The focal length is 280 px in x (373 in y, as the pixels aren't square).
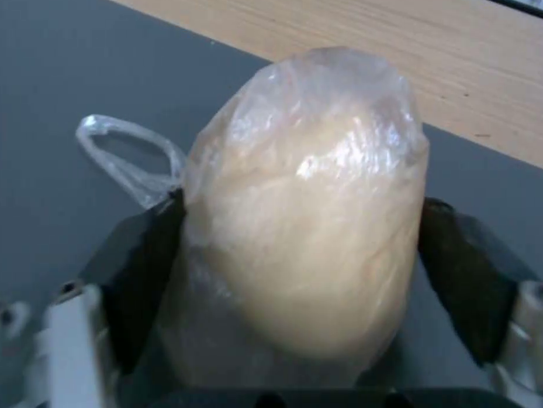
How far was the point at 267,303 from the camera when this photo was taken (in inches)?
3.60

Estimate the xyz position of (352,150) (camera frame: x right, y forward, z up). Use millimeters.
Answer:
(26, 91, 13)

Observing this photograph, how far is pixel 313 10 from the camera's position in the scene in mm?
240

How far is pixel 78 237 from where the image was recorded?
0.345 feet

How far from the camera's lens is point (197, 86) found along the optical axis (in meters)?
0.159

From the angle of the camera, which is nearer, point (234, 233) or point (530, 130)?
point (234, 233)

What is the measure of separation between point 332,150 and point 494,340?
6.4 centimetres

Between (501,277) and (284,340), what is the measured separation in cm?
6.4

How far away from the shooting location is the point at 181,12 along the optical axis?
0.661 feet

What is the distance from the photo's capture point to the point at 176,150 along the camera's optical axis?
13.3cm

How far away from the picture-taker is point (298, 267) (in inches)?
3.64

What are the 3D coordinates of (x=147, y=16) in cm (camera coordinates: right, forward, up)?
(-8.4, 18.9, 9.5)

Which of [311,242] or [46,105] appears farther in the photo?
[46,105]

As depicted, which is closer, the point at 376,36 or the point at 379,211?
the point at 379,211

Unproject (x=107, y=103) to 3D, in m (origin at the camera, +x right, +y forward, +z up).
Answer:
(-0.082, 0.141, 0.038)

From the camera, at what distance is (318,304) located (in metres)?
0.090

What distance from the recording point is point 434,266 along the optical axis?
106 millimetres

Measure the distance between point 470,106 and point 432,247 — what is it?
0.138m

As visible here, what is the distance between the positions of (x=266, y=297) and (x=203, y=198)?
1.46 inches

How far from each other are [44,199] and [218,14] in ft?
0.500

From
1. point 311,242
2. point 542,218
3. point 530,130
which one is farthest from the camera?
point 530,130

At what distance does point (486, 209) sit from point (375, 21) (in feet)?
0.540

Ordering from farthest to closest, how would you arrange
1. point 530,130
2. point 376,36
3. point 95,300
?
point 376,36
point 530,130
point 95,300
